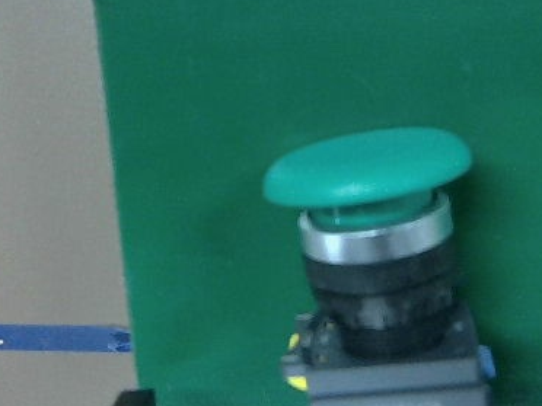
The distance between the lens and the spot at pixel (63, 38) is 221 mm.
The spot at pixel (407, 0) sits 131 mm from the camera.
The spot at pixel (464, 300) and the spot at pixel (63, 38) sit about 153 mm from each other.
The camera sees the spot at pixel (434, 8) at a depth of 130 mm.
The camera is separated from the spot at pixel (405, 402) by 128 mm.
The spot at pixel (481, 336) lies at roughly 144 mm from the camera.
